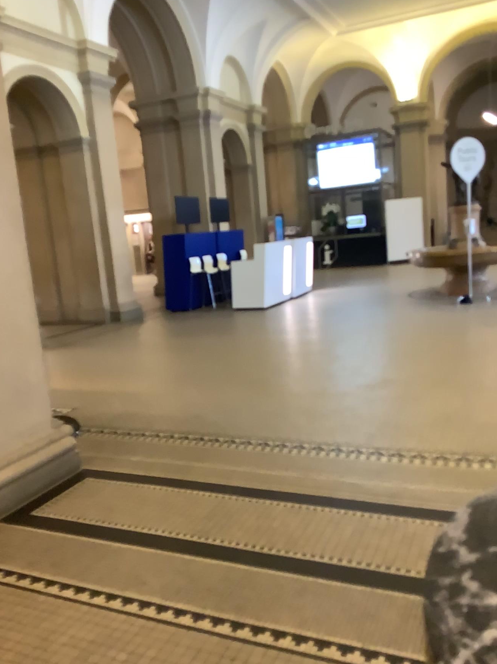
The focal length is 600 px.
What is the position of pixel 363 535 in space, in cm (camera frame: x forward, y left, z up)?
(273, -52, -91)

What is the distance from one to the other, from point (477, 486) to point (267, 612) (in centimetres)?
142

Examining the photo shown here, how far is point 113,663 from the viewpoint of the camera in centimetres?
204

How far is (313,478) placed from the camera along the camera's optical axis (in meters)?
3.45

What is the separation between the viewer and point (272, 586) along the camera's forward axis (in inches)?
94.3

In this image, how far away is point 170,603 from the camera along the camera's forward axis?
2330 mm

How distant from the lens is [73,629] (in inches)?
87.5

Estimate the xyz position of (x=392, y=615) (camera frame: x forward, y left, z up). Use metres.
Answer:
(2.15, -0.51, -1.00)

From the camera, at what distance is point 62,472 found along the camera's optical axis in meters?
3.60

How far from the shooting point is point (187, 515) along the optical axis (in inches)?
121

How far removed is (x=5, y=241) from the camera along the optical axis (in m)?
3.35

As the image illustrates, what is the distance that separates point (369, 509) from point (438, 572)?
2.60 metres

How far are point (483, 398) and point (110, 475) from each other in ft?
8.86

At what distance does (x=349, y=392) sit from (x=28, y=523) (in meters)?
2.72

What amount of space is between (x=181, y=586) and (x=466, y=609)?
2204mm

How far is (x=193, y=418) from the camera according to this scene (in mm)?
4562

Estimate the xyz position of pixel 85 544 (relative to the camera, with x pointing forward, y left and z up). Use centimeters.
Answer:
(284, 77, -100)
